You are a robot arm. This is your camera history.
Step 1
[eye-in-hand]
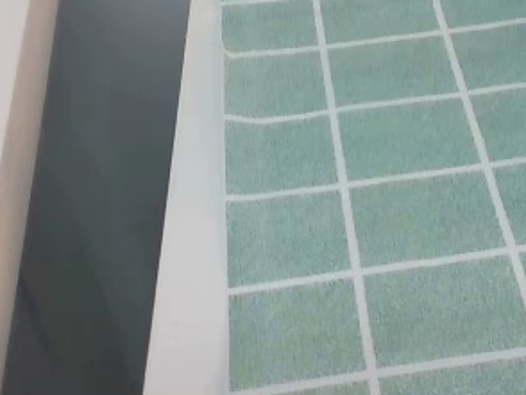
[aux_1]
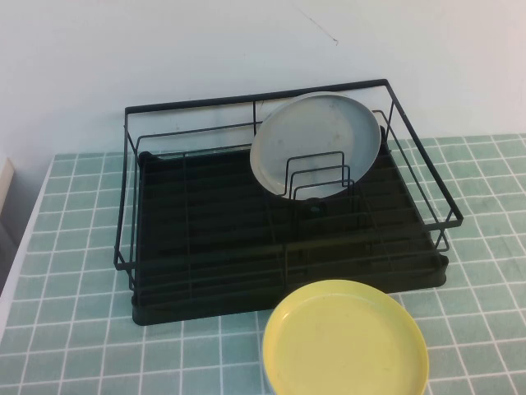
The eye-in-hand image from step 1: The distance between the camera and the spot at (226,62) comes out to 18.0 inches.
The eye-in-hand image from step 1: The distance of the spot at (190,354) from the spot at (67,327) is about 21.7 inches.
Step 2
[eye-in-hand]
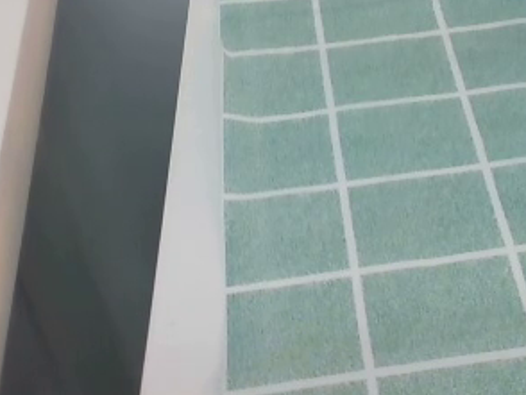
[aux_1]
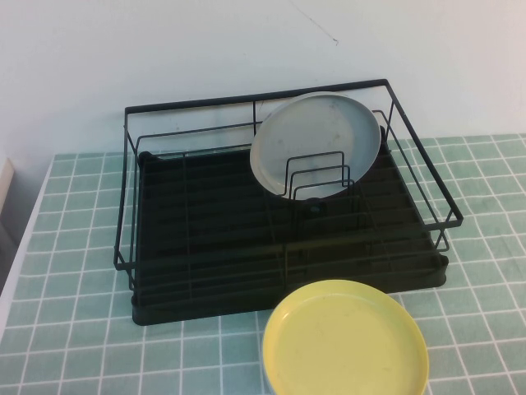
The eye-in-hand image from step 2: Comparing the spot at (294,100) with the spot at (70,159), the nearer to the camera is the spot at (294,100).
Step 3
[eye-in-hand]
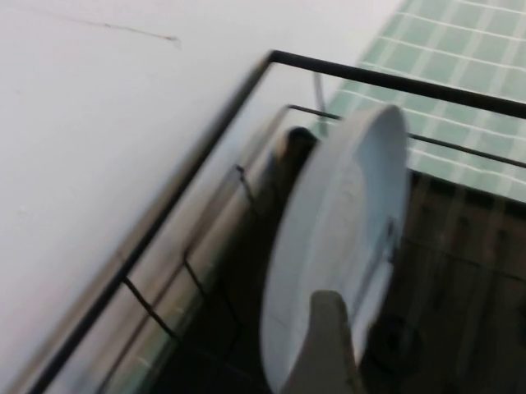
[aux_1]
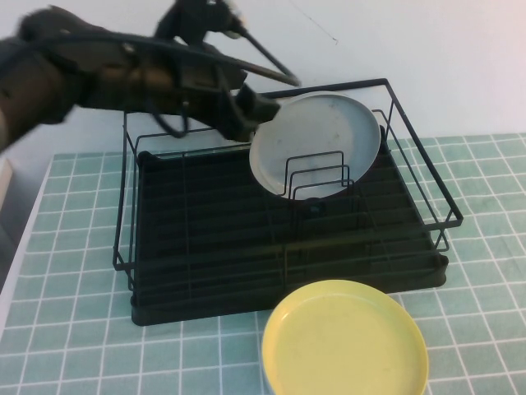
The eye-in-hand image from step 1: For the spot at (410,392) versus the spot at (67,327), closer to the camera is the spot at (410,392).
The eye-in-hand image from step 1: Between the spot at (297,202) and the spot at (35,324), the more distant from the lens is the spot at (35,324).
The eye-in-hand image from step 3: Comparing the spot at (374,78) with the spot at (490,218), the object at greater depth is the spot at (490,218).
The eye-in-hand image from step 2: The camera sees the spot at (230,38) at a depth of 18.5 inches.
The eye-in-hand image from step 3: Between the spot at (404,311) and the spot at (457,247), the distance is 3.3 inches.
